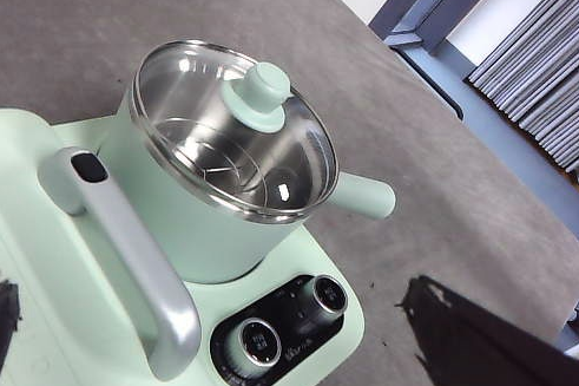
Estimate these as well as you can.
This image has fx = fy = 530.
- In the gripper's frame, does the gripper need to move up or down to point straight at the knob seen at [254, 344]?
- Down
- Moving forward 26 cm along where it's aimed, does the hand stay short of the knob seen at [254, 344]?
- No
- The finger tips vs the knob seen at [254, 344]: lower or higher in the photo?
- Higher
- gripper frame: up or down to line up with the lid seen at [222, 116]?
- Down
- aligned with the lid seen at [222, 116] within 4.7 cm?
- Yes
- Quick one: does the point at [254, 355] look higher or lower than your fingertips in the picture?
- Lower
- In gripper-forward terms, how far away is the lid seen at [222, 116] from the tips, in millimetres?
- 250 mm
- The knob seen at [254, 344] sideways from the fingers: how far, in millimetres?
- Right by 24 mm
